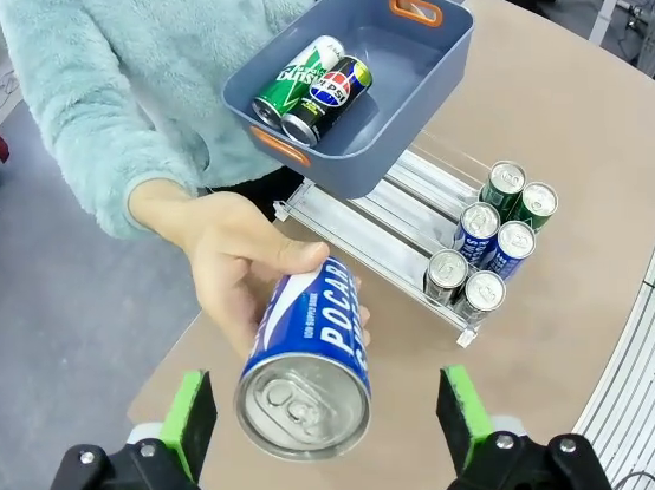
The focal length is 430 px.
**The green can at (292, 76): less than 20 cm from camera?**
No

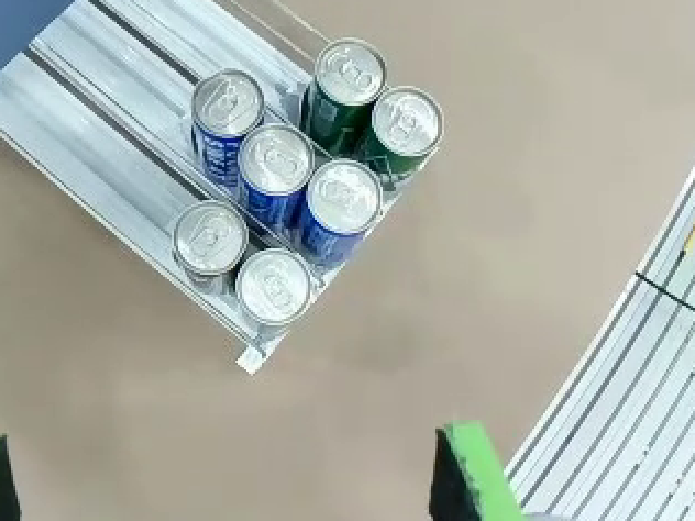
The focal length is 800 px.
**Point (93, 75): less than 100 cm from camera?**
Yes

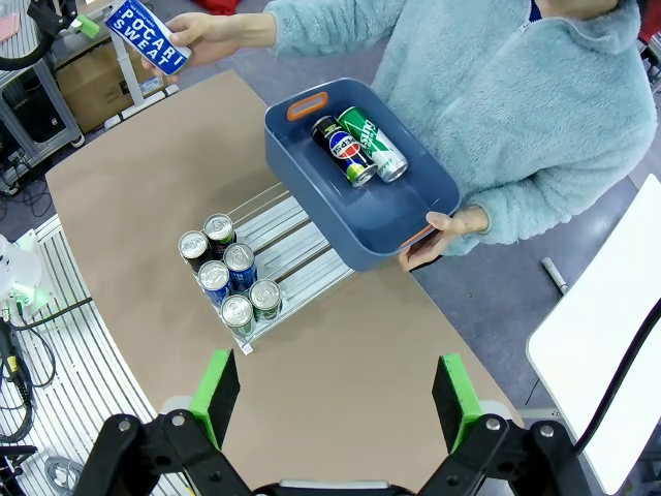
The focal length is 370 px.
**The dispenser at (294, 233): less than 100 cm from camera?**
Yes

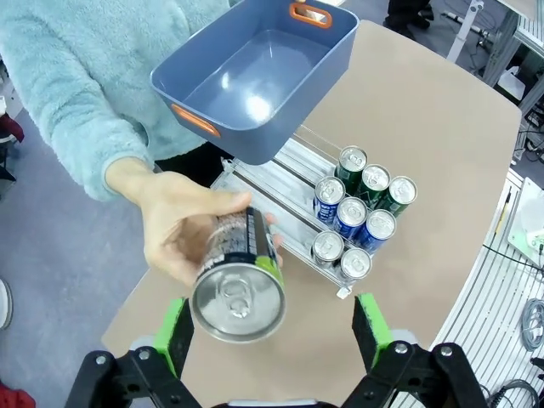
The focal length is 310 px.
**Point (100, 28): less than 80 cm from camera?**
Yes

